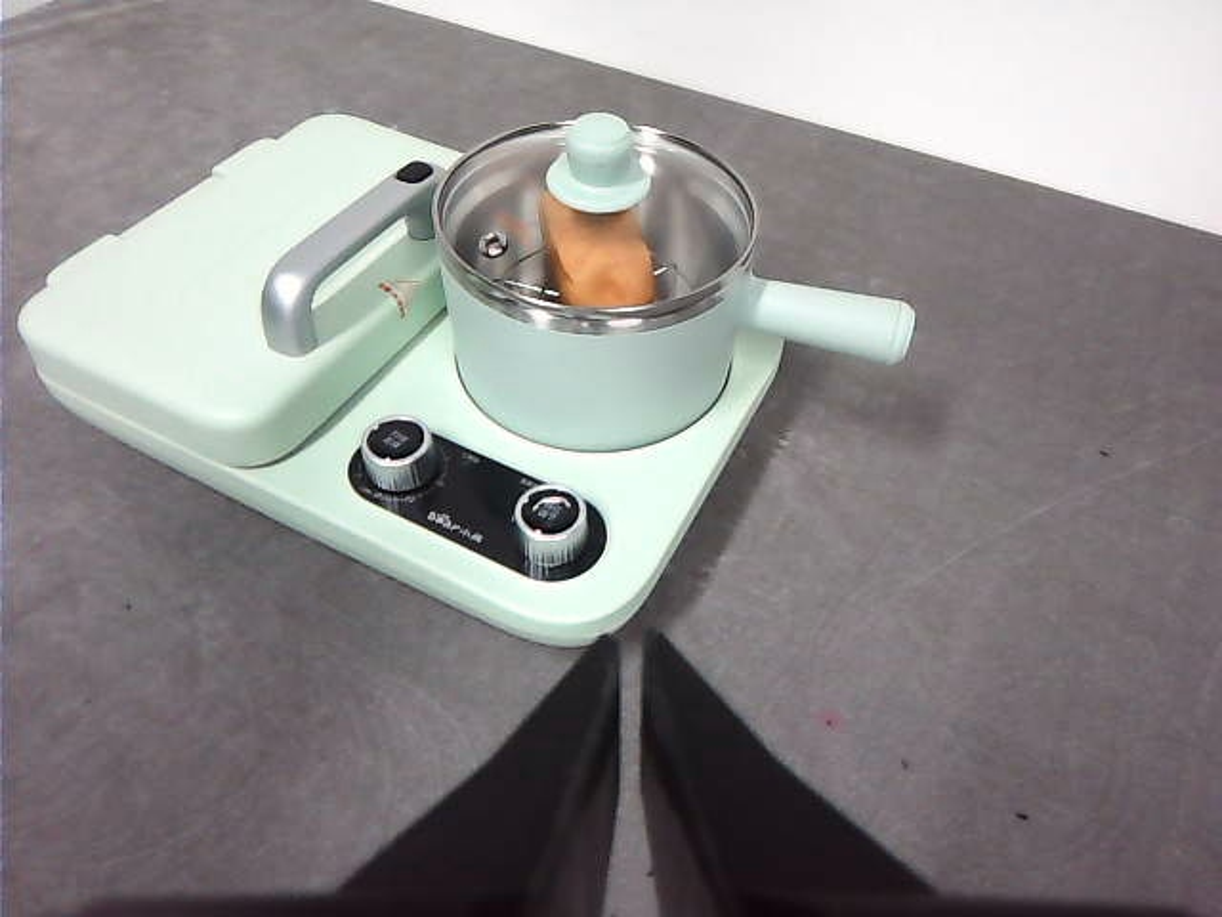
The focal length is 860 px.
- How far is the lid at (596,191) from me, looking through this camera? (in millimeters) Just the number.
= 396
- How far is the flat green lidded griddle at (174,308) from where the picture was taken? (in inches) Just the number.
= 17.3
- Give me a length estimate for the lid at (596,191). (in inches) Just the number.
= 6.0
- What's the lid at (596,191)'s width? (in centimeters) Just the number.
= 10.0
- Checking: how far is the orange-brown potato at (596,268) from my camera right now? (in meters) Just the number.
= 0.415
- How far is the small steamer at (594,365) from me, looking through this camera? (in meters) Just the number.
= 0.388
